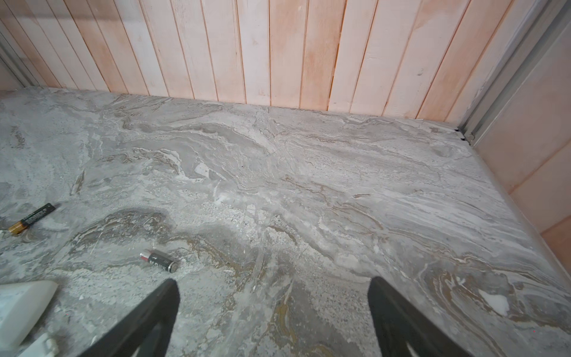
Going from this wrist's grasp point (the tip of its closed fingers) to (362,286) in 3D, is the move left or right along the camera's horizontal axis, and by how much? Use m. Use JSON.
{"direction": "right", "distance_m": 0.089}

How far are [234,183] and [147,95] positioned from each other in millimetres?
398

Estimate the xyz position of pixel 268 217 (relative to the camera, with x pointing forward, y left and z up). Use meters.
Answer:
(0.249, 0.005, -0.049)

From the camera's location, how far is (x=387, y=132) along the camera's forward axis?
0.366 meters

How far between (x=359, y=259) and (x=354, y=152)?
0.174m

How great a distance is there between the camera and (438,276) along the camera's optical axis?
19.7 cm

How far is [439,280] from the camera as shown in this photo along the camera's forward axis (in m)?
0.195

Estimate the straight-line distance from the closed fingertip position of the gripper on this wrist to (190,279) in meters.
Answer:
0.144

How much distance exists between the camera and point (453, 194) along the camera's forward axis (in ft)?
0.870

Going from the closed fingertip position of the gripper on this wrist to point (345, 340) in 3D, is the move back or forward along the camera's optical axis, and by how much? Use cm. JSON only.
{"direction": "forward", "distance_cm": 7.1}

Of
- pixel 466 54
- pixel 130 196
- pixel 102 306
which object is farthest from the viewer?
pixel 466 54

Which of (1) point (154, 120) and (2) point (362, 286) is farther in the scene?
(1) point (154, 120)

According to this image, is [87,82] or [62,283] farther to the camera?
[87,82]

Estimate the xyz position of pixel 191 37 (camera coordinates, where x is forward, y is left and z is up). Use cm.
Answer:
(44.4, 17.9, 28.7)

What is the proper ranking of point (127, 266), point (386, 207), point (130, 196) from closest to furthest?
point (127, 266)
point (386, 207)
point (130, 196)

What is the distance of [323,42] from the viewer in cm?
38.8

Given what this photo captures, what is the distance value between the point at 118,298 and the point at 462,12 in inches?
23.15

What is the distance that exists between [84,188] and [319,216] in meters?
0.341

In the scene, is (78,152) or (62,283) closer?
(62,283)

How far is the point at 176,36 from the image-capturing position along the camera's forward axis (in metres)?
0.451

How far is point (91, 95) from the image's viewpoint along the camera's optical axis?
0.531m

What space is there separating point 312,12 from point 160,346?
0.463 m

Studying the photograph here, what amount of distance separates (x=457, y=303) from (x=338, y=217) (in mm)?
124

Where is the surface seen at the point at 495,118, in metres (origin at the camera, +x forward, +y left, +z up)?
(0.356, -0.399, 0.095)

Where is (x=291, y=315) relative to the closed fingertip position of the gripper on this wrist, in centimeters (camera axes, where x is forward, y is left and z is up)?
(8.4, -1.9, -6.7)

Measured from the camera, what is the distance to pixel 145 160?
333 millimetres

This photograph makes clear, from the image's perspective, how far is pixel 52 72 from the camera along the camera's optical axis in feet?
1.966
